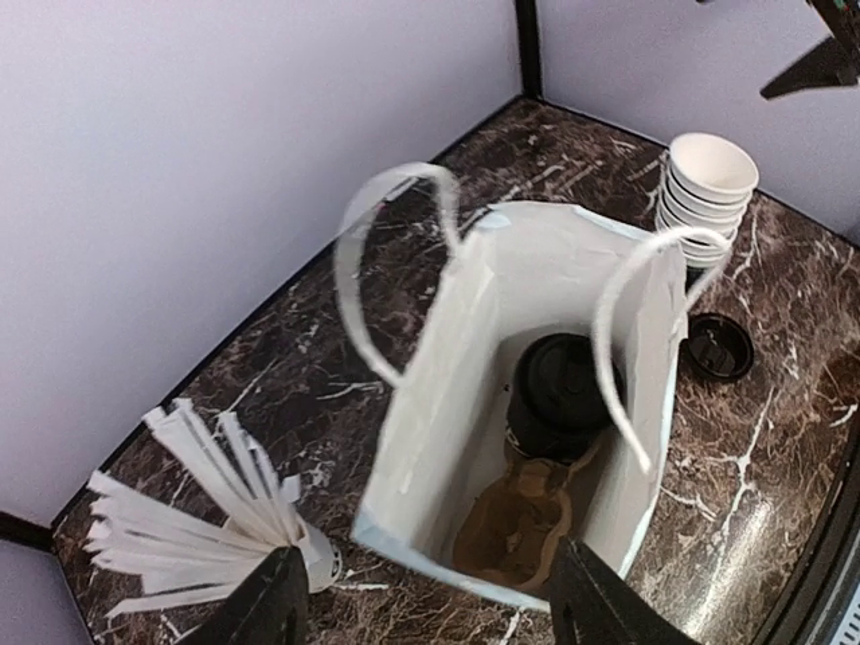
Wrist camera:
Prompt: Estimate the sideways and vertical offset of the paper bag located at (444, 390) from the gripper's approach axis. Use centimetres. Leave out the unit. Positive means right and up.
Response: (1.1, -5.6)

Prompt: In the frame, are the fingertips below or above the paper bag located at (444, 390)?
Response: below

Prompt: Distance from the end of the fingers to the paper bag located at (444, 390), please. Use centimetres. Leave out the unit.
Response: 17.4

